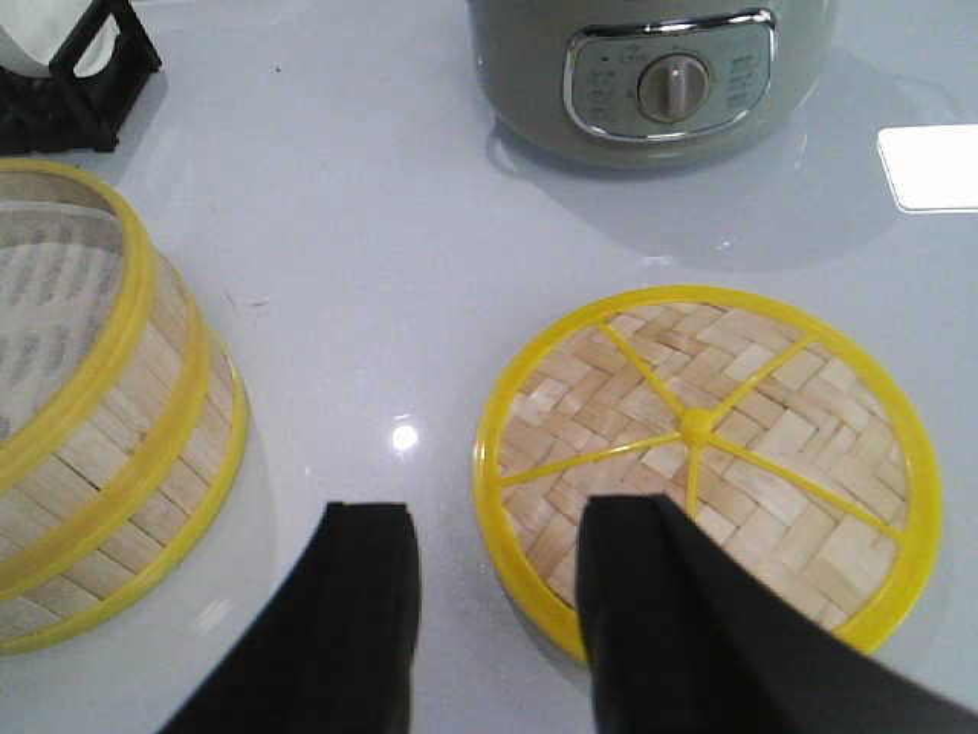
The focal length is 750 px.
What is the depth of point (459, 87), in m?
0.614
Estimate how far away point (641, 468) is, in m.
0.356
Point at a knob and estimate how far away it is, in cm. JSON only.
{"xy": [674, 83], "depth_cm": 43.4}
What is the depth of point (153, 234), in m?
0.551
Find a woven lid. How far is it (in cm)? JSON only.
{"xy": [718, 398], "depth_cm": 37.1}
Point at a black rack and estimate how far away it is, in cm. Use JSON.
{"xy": [58, 113], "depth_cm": 60.7}
